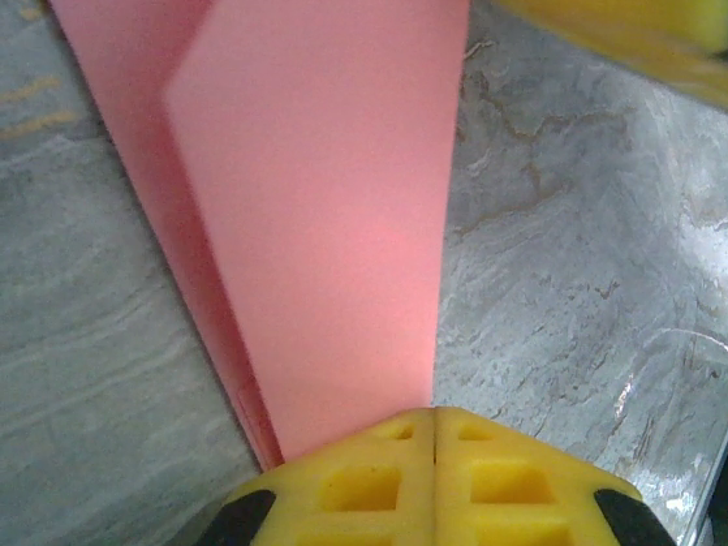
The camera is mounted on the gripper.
What advance is still needed to bring the fingertips level with the pink sheet near (310, 95) (millimeters)?
8
Is the pink sheet near (310, 95) on the gripper's right or left side?
left
Does pointing the jaws straight at the pink sheet near (310, 95) require an upward or a downward shift in the gripper camera image?
up
